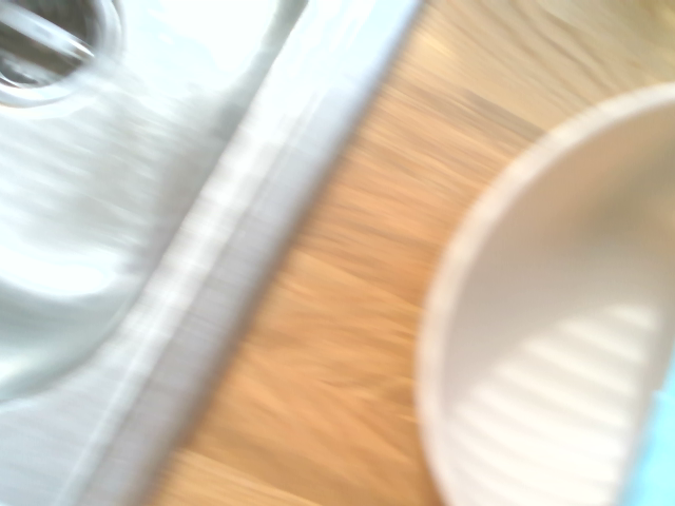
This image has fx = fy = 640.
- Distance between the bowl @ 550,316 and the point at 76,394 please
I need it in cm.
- 21.8 centimetres
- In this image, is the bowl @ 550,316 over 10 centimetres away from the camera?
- yes
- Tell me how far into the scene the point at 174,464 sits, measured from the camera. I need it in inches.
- 11.4 inches
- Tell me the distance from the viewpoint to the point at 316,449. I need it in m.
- 0.297 metres
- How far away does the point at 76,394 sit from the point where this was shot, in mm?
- 282 millimetres
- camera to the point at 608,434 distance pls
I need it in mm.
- 313 millimetres
